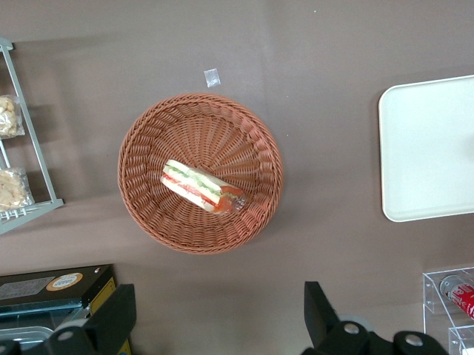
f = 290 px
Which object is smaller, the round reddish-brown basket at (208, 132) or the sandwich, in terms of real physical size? the sandwich
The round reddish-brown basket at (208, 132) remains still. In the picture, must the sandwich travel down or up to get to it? up
